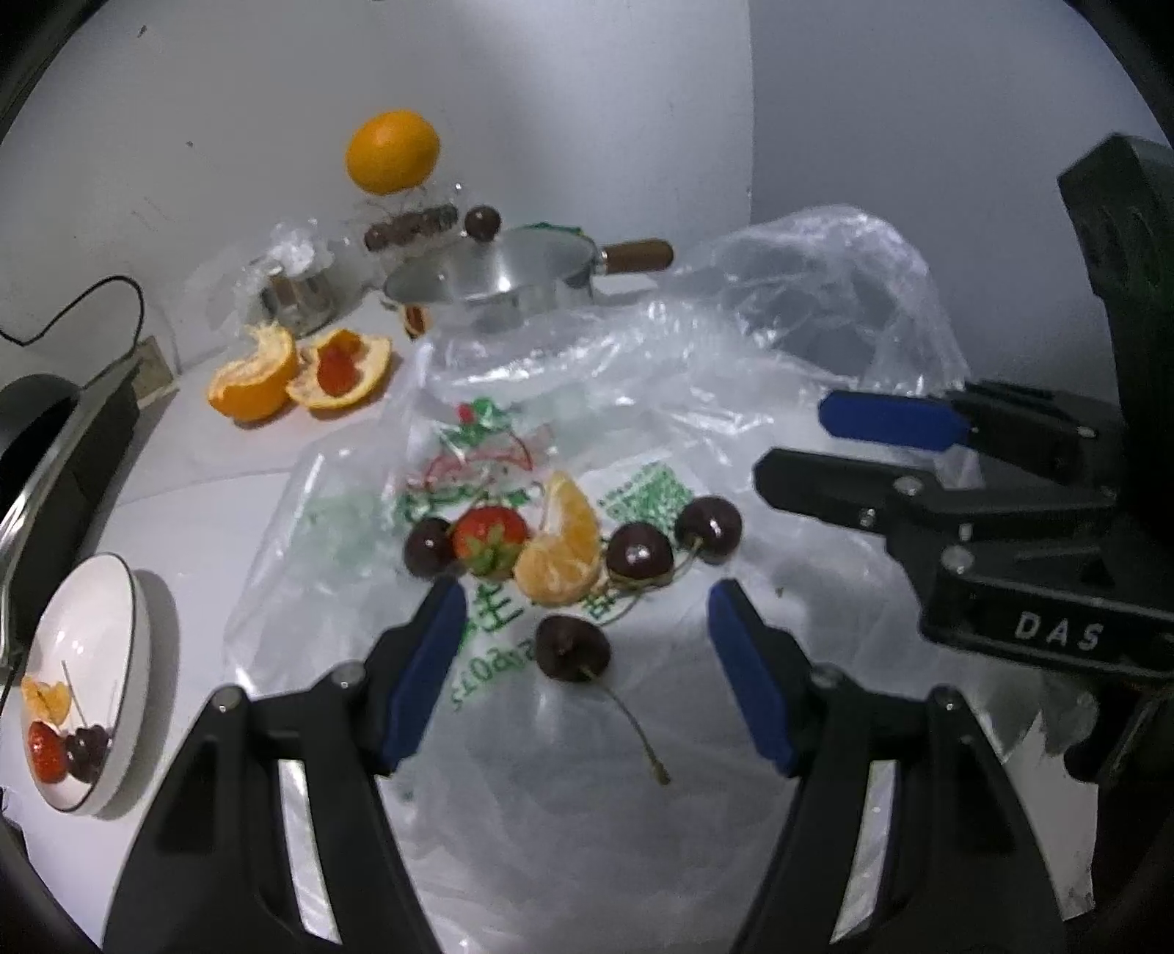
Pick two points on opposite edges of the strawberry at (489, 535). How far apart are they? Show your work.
Actual size ~ 3.2 cm
Edge pixels: (471, 574), (504, 506)
Size in the image = sqrt((504 - 471)**2 + (574 - 506)**2) = 76 px
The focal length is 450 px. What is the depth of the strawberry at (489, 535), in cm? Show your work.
Depth = focal length * actual size / size in the image = 450 * 3.2 / 76 = 18.9 cm
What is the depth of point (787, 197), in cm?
37.6
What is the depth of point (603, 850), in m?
0.111
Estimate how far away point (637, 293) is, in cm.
40.0
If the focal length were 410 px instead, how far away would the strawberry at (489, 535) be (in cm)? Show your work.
Depth = focal length * actual size / size in the image = 410 * 3.2 / 76 = 17.3 cm
